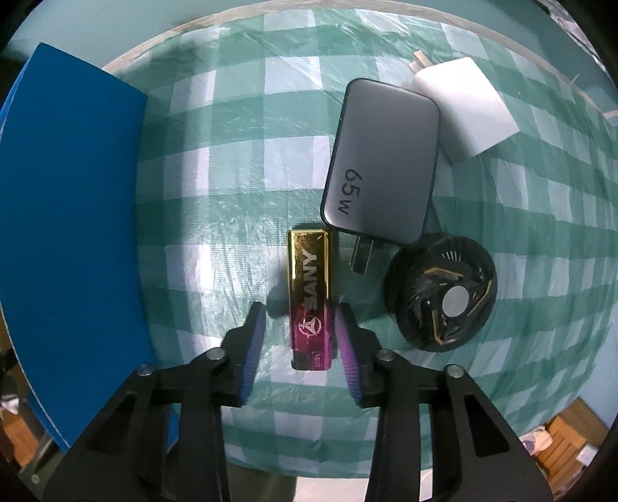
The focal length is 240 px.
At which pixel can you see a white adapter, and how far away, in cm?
(464, 110), 7.8 cm

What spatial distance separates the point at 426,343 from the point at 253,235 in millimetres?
105

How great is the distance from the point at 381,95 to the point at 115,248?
170mm

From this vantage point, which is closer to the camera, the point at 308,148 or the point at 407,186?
the point at 407,186

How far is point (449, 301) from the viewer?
0.090m

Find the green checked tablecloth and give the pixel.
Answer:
(232, 193)

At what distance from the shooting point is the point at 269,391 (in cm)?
13.8

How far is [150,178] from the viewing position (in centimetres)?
13.3

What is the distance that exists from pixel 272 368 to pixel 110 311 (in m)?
0.113

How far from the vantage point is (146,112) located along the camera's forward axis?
0.419 feet

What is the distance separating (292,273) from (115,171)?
0.438 feet

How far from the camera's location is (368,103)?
2.98 inches

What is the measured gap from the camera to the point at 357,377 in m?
0.073

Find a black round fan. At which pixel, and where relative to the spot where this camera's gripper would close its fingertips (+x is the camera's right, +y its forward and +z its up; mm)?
(440,292), offset (62, -38, 18)

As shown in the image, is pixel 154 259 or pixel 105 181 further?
pixel 154 259

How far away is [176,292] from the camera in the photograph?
13.9 cm

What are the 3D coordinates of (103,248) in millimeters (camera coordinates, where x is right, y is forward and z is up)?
(-122, 111, 1)

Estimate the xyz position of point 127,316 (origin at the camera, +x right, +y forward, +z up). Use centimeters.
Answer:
(-12.0, 13.0, -4.6)

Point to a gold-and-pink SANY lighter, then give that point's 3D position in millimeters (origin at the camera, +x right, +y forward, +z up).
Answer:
[311, 294], at (6, 116, -22)

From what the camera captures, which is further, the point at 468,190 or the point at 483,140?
the point at 468,190

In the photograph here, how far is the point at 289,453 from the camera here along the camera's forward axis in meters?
0.144
